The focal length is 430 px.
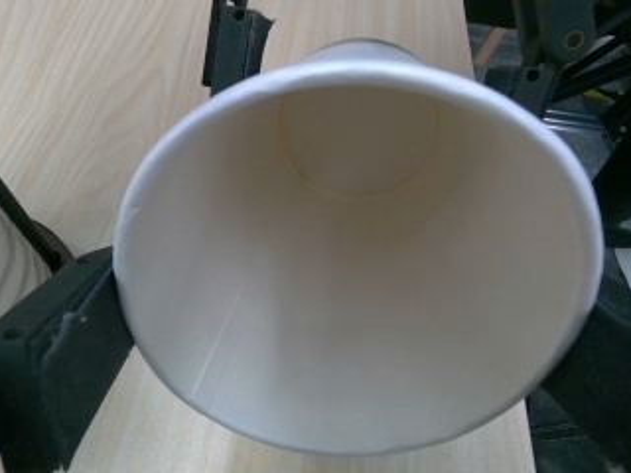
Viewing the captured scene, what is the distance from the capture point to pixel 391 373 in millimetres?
99

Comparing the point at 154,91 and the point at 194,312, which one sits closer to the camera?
the point at 194,312

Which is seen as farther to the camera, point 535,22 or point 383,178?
point 383,178

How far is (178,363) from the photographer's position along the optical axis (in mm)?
86

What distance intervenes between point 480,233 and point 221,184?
59 mm

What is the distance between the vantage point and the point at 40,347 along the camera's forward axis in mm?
57

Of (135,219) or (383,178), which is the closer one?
(135,219)

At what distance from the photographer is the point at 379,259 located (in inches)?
5.05

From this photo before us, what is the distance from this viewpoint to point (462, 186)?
0.347 ft

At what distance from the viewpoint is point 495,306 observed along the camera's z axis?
9.1 centimetres

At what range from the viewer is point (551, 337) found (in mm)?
77

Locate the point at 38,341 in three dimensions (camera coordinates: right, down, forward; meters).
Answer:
(-0.039, 0.015, 0.057)

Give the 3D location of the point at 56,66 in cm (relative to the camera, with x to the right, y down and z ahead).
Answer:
(-18.5, -12.2, 28.8)

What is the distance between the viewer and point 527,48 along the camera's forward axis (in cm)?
11.7

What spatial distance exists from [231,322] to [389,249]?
0.053m

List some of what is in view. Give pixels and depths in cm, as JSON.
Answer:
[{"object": "cup", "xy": [351, 267], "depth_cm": 12.8}]

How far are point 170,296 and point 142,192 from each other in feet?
0.092
